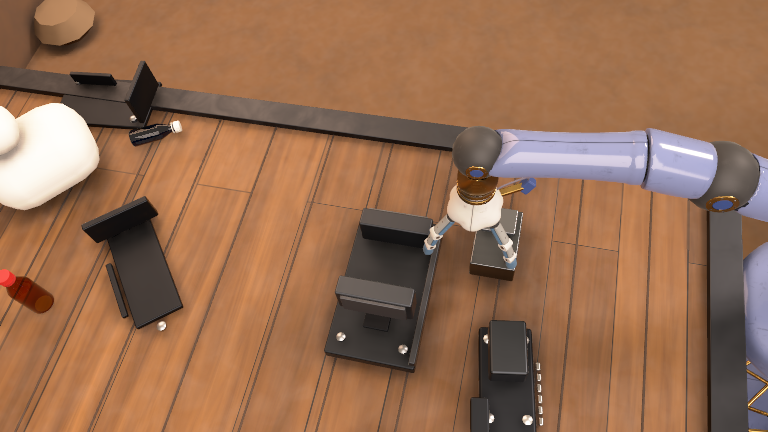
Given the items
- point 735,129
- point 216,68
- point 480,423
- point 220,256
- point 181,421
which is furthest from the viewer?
point 216,68

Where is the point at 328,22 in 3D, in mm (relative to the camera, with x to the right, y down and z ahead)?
(-227, -790, 2628)

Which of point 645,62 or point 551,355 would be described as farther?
point 645,62

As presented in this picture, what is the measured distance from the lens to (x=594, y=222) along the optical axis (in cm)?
121.0

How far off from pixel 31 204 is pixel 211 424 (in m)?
0.586

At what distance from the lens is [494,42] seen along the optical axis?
2500 millimetres

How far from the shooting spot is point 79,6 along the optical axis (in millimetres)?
2640

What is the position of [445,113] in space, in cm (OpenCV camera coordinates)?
(22.5, -37.5, 235.6)

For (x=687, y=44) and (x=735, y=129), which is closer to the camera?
(x=735, y=129)

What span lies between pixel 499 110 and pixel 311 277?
1.360m

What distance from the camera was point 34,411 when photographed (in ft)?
3.698

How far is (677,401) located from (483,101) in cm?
151.2

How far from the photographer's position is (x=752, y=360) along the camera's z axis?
3.630ft

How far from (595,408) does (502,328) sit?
0.201m

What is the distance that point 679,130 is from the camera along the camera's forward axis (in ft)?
7.333

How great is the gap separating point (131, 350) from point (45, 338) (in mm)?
172

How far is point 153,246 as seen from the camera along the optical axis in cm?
125.3

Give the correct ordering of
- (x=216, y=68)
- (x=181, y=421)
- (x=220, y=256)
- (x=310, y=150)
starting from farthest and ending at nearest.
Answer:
(x=216, y=68) → (x=310, y=150) → (x=220, y=256) → (x=181, y=421)

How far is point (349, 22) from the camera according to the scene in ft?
8.589

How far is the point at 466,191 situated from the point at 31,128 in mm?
881

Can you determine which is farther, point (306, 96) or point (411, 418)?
point (306, 96)

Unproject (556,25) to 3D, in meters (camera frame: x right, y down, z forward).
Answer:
(0.674, -0.744, 2.515)

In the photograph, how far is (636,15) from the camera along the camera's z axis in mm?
2505
